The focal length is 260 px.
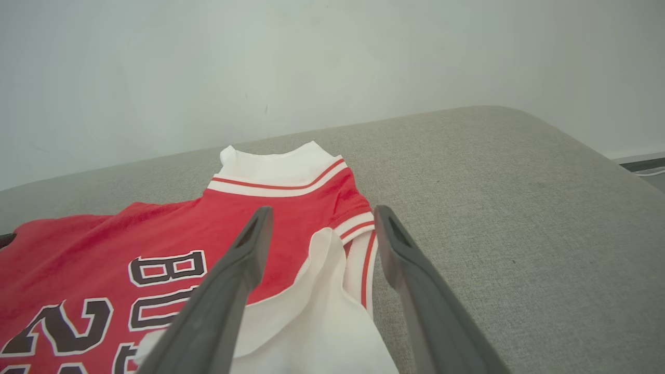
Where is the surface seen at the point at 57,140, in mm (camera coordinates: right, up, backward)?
(-638, 106, -567)

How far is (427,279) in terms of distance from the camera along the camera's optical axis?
72mm

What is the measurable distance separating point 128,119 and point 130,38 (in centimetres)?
17.1

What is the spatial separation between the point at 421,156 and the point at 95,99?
65.7 cm

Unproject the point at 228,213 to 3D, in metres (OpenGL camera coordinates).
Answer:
(-0.095, -0.026, -0.237)

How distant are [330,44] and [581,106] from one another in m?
0.579

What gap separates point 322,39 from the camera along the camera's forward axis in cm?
47.1

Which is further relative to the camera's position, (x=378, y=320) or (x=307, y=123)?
(x=307, y=123)

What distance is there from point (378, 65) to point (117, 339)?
53.4 centimetres

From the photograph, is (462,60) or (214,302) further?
(462,60)

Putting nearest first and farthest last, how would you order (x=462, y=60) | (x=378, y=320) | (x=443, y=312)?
(x=443, y=312), (x=378, y=320), (x=462, y=60)

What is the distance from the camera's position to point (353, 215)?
8.15 inches

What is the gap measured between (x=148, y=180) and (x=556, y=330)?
1.462 ft

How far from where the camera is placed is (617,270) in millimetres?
167

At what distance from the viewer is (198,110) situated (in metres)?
0.543

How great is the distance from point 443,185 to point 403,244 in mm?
190

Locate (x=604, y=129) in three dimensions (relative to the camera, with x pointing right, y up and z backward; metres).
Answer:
(0.666, 0.139, -0.594)

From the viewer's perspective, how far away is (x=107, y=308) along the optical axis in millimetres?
187

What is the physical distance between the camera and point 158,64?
486mm

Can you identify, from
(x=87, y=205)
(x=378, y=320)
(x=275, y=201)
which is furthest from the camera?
(x=87, y=205)

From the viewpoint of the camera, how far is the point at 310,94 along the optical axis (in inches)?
20.93

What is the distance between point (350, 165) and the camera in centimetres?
30.1

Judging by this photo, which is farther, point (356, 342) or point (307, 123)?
point (307, 123)
